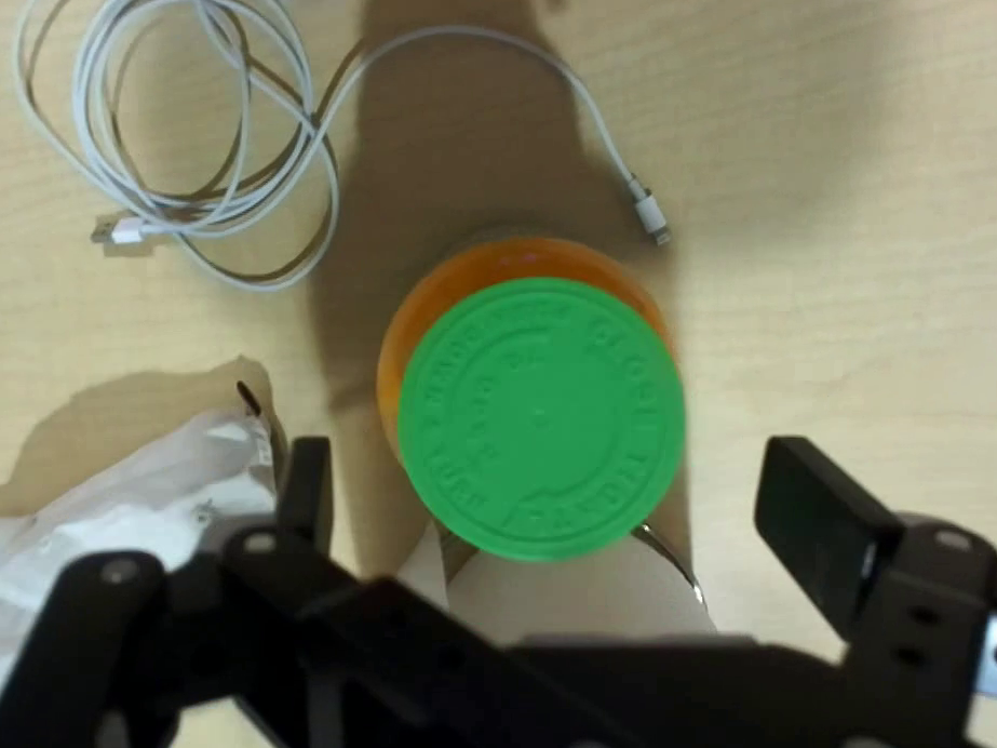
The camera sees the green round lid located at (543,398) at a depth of 8 in.
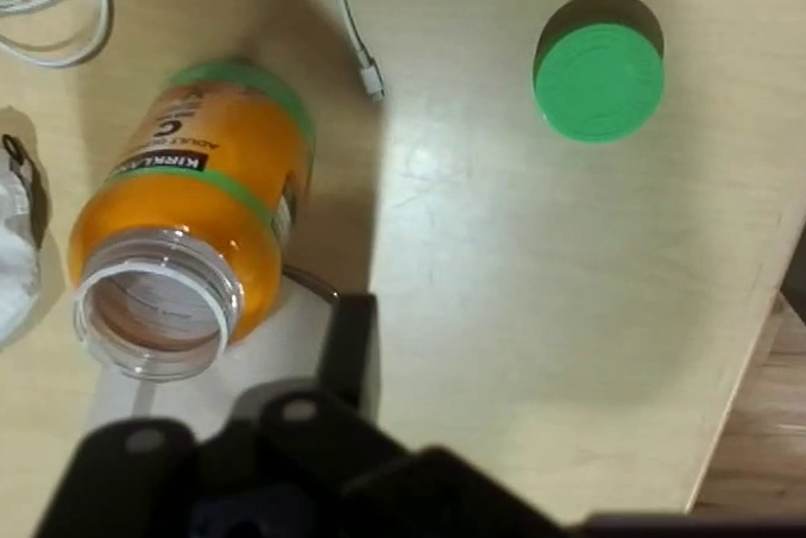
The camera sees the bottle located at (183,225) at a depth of 14 in.
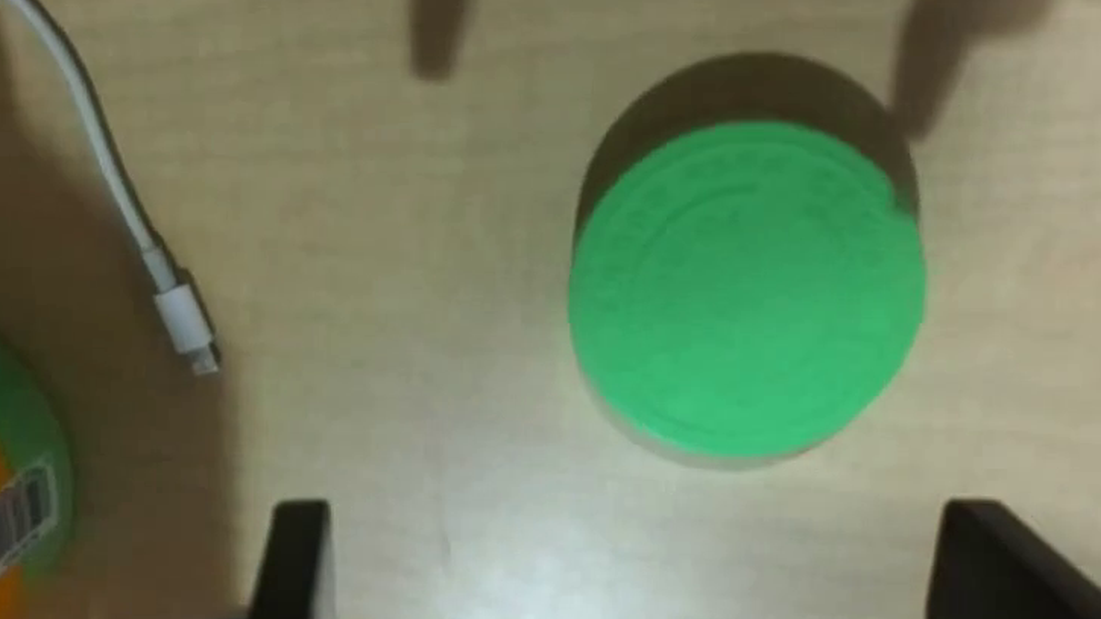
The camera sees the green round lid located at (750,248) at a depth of 9 in.
